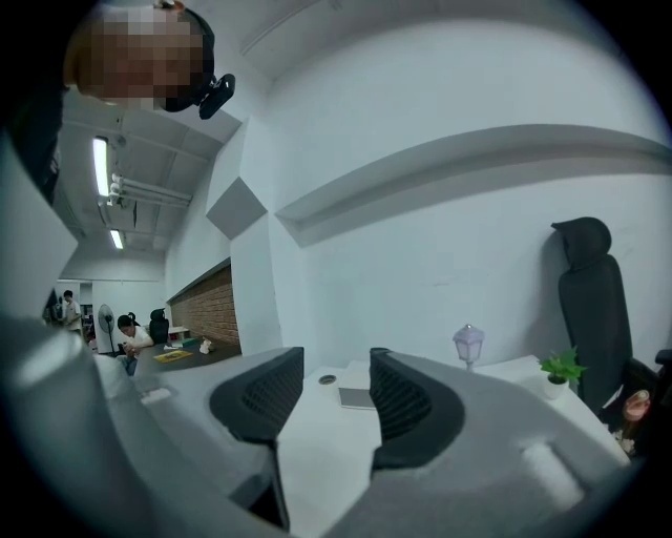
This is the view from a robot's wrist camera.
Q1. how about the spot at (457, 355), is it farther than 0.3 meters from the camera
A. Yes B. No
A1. A

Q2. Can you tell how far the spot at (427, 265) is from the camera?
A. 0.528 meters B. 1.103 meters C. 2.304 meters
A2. A

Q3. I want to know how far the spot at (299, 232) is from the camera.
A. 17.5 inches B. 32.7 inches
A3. B

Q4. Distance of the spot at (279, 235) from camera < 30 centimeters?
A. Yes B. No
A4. B

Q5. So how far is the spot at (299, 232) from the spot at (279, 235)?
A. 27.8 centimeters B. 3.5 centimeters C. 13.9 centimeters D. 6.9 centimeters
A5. C

